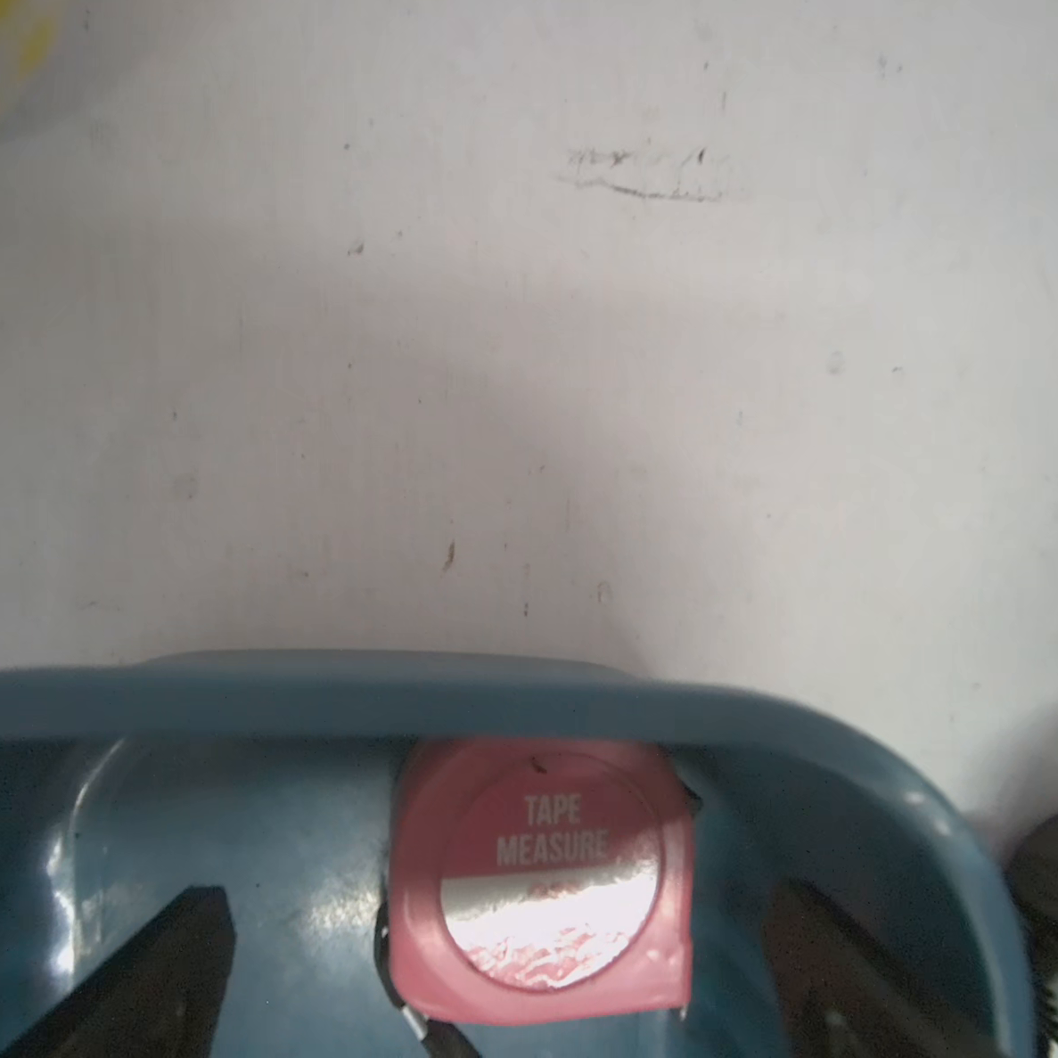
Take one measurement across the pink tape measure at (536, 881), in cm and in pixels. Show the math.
Real span ≈ 5.3 cm
Edges: (388, 879), (693, 885)
Span in pixels = √((693 - 388)² + (885 - 879)²) = 305 px
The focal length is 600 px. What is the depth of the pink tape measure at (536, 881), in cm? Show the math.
Distance = focal length · real span / span in pixels = 600 · 5.3 / 305 = 10.4 cm
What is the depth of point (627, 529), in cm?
13.7
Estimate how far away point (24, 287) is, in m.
0.116
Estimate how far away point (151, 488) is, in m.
0.123
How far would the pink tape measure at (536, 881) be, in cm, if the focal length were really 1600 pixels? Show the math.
Distance = focal length · real span / span in pixels = 1600 · 5.3 / 305 = 27.8 cm
